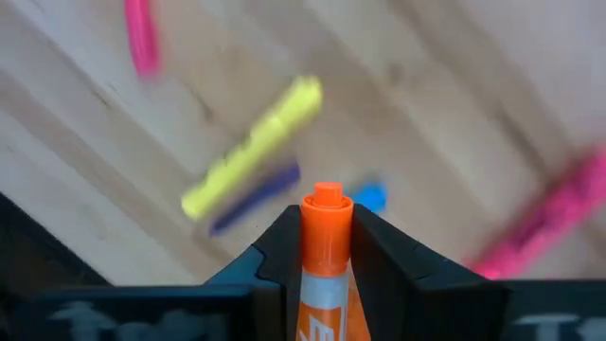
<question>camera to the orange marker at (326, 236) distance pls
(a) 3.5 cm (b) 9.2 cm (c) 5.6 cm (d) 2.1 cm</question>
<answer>(b)</answer>
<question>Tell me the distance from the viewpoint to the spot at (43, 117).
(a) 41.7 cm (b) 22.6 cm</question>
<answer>(b)</answer>
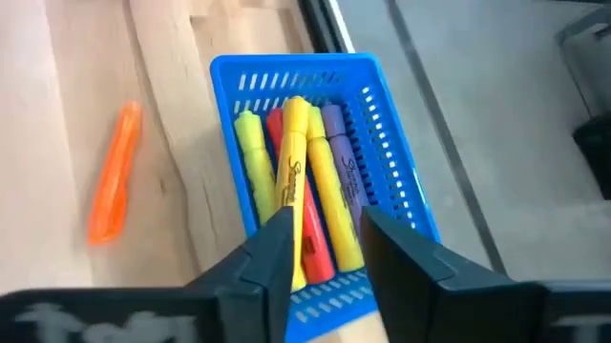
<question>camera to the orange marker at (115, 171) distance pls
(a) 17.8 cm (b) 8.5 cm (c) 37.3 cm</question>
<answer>(a)</answer>
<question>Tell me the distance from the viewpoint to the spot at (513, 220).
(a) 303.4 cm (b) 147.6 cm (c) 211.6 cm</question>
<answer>(b)</answer>
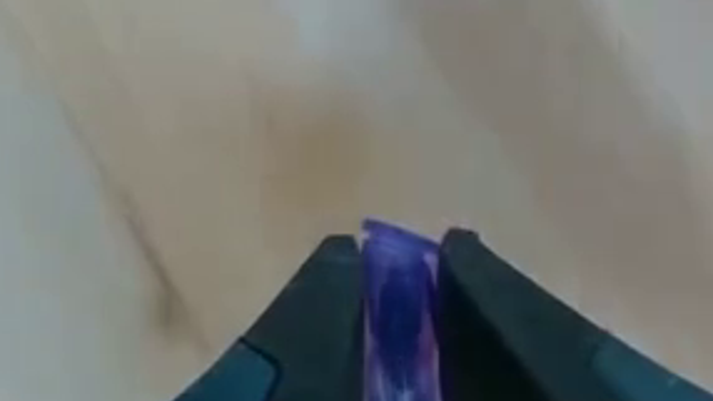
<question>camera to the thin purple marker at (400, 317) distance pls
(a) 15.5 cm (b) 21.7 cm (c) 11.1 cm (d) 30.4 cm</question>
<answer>(c)</answer>
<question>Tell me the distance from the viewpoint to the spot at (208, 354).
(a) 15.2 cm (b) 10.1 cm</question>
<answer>(a)</answer>
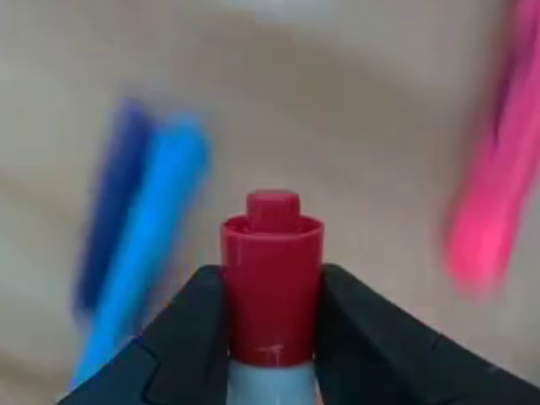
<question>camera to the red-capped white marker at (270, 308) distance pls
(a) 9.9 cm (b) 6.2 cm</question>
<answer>(a)</answer>
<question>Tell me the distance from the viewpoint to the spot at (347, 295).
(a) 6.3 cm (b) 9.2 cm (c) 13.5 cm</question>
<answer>(b)</answer>
